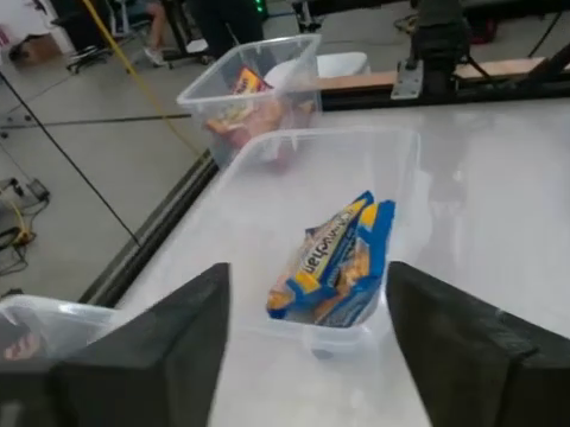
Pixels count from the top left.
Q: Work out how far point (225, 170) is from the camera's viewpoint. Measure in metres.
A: 0.695 metres
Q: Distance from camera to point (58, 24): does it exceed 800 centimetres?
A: no
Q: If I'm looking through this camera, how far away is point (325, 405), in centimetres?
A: 34.1 centimetres
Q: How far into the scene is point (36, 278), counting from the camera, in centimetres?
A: 203.8 centimetres
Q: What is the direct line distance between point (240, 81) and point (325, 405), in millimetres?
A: 535 millimetres
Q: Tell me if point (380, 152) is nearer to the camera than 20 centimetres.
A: no
